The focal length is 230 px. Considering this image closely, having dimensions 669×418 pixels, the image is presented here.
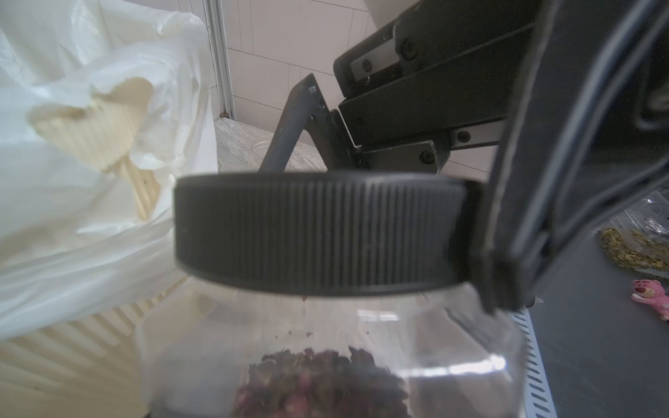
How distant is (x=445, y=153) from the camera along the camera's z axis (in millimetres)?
127

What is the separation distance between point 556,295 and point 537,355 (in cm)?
14.5

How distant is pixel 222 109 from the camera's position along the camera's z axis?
76.8 centimetres

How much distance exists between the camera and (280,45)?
634 millimetres

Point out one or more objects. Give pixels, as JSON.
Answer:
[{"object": "squat jar", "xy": [202, 347]}, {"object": "white liner", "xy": [91, 235]}, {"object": "black lid", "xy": [318, 232]}]

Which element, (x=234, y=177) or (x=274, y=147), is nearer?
(x=234, y=177)

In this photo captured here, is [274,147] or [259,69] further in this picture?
[259,69]

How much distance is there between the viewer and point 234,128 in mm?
693

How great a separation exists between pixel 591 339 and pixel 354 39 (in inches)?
28.19

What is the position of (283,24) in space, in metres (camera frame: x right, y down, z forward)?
(-0.107, -0.470, 0.602)

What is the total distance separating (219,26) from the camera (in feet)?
2.12

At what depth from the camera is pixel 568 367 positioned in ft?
1.10

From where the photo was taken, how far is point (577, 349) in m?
0.36

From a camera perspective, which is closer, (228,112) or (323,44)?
(323,44)

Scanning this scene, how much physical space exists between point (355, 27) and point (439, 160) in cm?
58.4

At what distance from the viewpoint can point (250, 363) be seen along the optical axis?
0.150 feet

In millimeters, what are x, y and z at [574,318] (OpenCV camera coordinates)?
(423, 156, 394)

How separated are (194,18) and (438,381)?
0.599 feet
